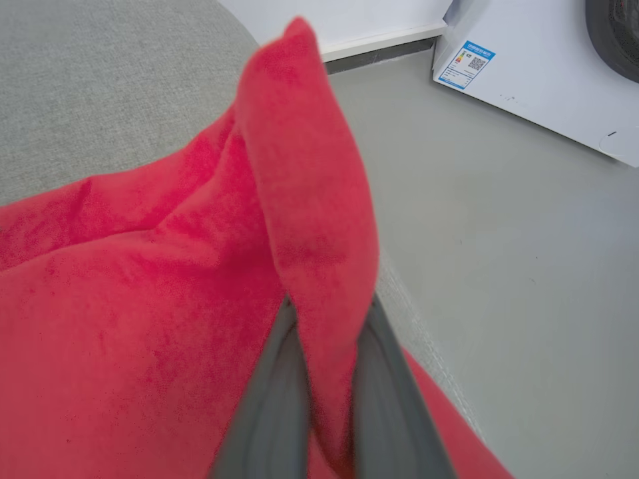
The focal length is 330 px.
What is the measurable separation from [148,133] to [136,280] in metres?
0.102

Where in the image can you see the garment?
(101, 319)

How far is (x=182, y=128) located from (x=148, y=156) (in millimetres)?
28

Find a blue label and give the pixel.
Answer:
[464,64]

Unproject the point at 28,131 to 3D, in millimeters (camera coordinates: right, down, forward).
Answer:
(-161, -60, 176)

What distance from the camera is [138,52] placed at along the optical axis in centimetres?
21.8

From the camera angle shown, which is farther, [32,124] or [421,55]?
[421,55]

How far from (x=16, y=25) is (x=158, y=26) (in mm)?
88

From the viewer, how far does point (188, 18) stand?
24.9 centimetres

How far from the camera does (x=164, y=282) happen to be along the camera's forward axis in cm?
13.9

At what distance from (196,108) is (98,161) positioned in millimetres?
68

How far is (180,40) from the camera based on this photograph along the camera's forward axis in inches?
9.24

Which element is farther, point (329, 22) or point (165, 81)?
point (329, 22)

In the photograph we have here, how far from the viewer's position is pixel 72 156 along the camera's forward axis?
0.177 meters

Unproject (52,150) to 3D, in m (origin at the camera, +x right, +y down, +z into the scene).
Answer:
(-0.146, -0.049, 0.175)

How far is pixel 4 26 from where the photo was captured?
0.660 ft

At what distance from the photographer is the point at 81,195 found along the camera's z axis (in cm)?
14.7

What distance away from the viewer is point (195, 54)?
23.3 cm

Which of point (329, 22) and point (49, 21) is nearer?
point (49, 21)
